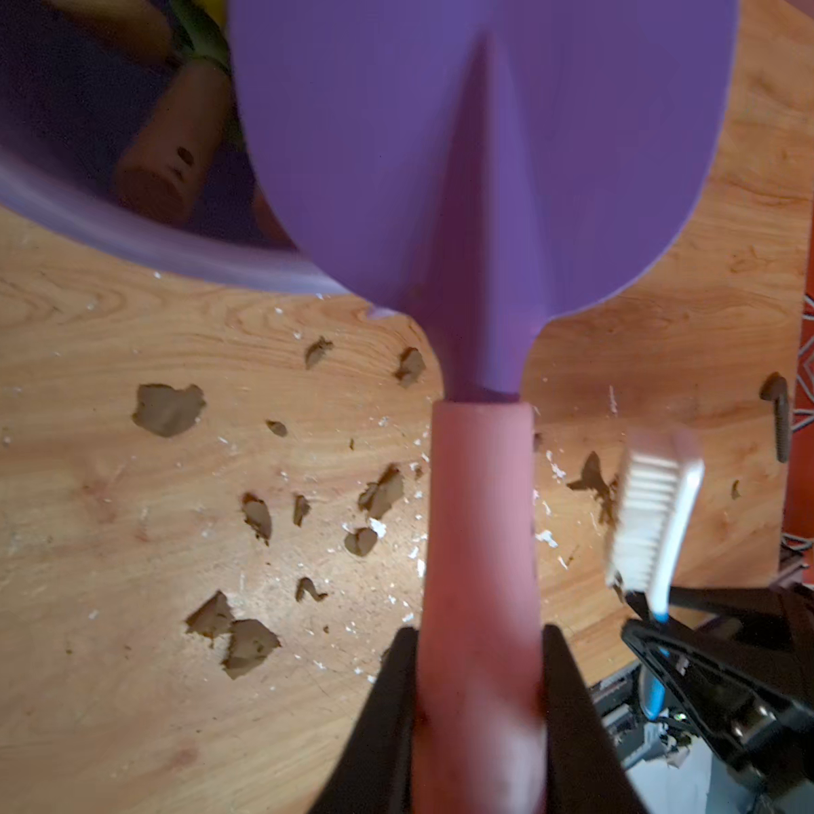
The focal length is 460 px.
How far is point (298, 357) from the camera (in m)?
0.294
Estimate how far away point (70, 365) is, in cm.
23.6
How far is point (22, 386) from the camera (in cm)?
22.7
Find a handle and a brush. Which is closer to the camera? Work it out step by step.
Handle: at (480, 722), depth ≈ 6.3 cm
Brush: at (661, 470), depth ≈ 20.0 cm
Depths: 6.3 < 20.0
Closer: handle
